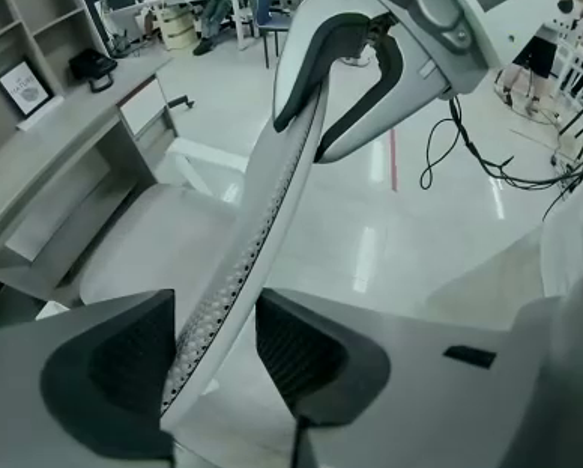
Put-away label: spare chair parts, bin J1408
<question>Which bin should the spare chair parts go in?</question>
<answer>Bin J1408</answer>
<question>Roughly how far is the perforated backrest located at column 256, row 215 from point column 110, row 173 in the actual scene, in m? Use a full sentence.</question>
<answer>A string stretched from the perforated backrest located at column 256, row 215 to point column 110, row 173 would measure 1.108 metres.</answer>
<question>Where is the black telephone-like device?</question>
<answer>It is on the desk at the left.</answer>
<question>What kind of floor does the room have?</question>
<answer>The room has a pale, shiny, smooth floor.</answer>
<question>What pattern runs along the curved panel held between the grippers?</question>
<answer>Rows of small holes</answer>
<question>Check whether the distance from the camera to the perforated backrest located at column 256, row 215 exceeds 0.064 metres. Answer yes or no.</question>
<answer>Yes</answer>
